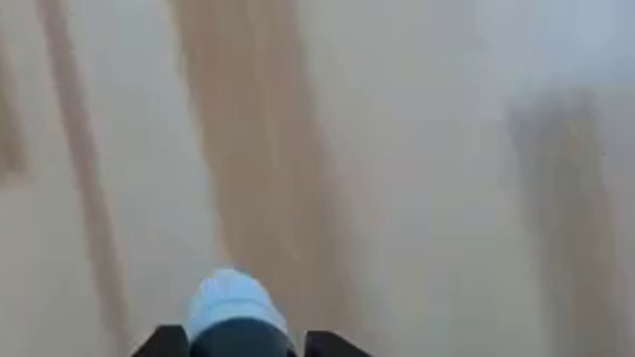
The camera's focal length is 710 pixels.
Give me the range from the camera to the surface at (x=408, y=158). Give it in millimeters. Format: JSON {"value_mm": 225}
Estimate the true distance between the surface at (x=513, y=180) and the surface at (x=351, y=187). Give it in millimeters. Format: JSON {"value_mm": 47}
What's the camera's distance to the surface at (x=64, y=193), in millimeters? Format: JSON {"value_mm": 229}
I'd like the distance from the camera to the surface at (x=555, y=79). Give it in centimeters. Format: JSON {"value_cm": 22.3}
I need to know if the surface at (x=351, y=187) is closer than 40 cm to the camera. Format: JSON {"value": true}
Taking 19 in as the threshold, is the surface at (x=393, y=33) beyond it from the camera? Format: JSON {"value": false}
